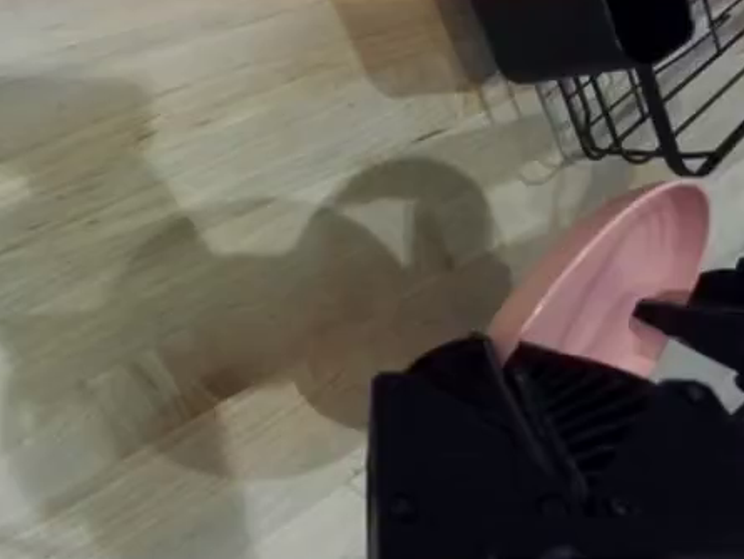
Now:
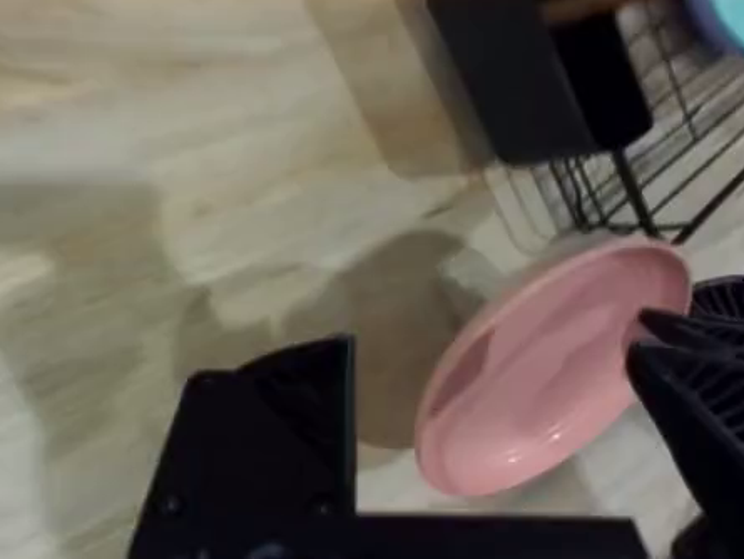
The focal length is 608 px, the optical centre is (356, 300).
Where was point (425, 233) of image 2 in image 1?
[418, 162]
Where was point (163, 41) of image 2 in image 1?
out of view
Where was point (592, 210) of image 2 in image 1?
[604, 133]
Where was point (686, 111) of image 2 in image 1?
[711, 16]
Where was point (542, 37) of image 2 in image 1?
out of view
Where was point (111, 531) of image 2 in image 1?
[58, 512]
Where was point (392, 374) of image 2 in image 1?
[376, 324]
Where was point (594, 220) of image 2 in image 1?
[605, 144]
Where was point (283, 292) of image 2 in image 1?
[249, 234]
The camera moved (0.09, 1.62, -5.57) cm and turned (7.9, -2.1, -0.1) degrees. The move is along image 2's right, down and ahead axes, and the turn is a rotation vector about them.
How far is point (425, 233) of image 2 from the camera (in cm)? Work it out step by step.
Match in image 1: (418, 162)
Lens distortion: small
With the camera's turn undone = (418, 162) rotated by (-7.9, 2.1, 0.1) degrees = (439, 248)
Parallax in y = 248 - 233 = 15 px
Pixels from centre = 248 - 300 = -52 px
Depth = (focal length * move down - pixels from centre * move ahead) / parallax = (608 * 1.62 - (-52) * (-5.57)) / 15 = (984.96 - 289.64) / 15 = 695.32 / 15 = 46.4 cm
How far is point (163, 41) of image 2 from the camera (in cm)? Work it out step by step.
Match in image 1: out of view, so can't triangulate
Estimated depth ~ 36.3 cm
